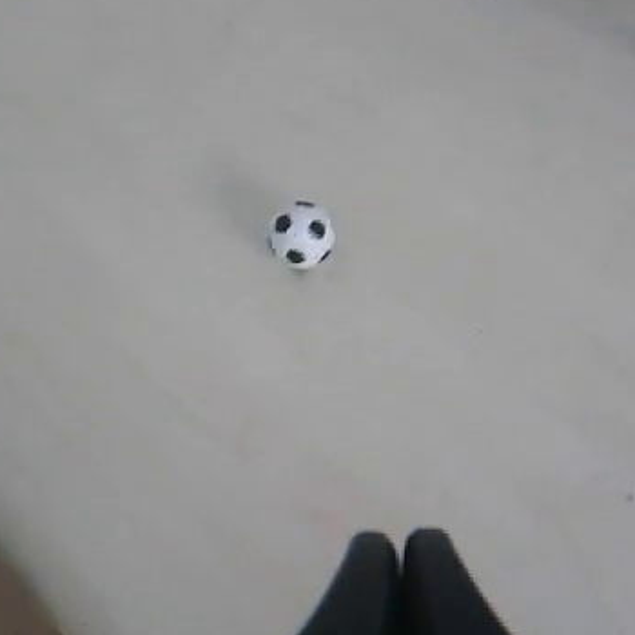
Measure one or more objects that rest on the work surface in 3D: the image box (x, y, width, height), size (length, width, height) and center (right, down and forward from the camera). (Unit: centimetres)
small soccer ball: [269, 200, 67, 70]; [3.3, 2.5, 3.3]; [-0.5, -3.9, 48.3] cm

